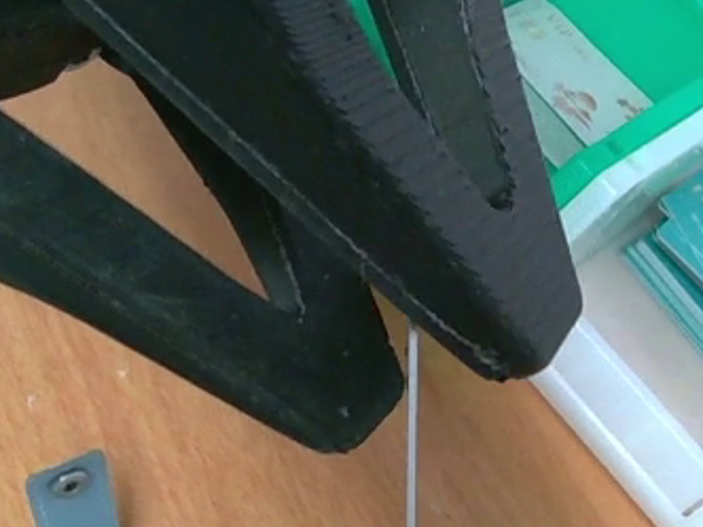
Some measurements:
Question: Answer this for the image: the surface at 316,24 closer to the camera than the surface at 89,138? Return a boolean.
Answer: True

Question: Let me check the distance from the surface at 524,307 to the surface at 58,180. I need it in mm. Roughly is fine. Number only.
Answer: 48

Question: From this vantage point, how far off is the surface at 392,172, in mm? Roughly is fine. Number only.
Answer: 75

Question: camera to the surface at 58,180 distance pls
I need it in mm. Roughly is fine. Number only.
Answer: 74

